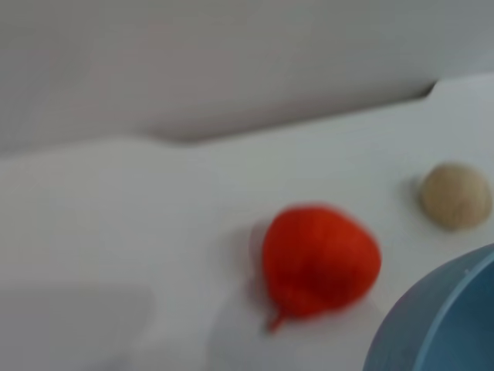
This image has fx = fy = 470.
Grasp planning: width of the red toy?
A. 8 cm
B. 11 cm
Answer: A
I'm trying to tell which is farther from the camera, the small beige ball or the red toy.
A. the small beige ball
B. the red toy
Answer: A
